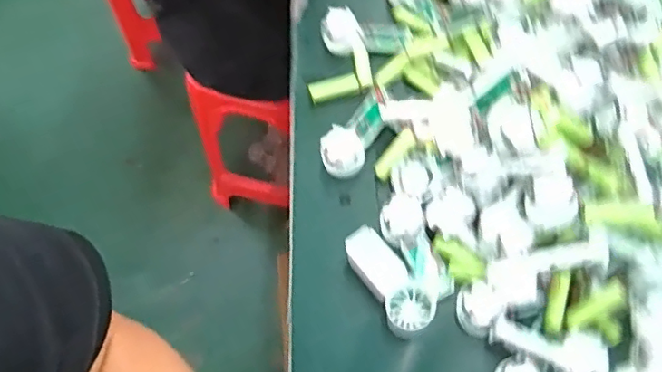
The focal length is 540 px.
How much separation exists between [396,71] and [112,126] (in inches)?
49.28

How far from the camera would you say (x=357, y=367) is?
476mm

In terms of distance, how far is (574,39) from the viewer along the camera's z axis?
1.503ft

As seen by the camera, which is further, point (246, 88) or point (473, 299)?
point (246, 88)

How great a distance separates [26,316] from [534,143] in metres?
0.35

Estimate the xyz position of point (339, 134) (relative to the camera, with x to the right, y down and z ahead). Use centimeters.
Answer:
(0.9, -4.9, 51.3)

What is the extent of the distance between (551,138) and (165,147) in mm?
1283

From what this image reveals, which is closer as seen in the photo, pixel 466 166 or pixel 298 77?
pixel 466 166

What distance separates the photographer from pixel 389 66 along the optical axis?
578 millimetres

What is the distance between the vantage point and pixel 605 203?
0.40m

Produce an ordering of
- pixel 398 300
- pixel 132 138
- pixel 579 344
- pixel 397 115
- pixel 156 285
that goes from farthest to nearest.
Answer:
1. pixel 132 138
2. pixel 156 285
3. pixel 397 115
4. pixel 398 300
5. pixel 579 344

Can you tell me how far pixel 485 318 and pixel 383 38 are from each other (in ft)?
1.07

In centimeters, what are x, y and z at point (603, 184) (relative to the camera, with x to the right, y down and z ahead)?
(21.2, -0.2, 40.7)

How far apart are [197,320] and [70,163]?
0.60 metres

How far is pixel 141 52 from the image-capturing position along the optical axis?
1639 mm

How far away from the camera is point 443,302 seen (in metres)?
0.46

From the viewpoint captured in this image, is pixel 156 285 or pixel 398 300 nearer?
pixel 398 300

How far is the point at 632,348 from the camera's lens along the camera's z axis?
397 millimetres

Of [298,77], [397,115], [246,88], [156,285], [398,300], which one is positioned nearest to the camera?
[398,300]

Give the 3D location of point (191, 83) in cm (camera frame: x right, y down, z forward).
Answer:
(-26.5, -19.7, 107.9)

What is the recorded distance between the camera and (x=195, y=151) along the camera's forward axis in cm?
149.6

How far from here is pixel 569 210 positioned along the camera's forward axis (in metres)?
0.40

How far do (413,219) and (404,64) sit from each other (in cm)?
18.6
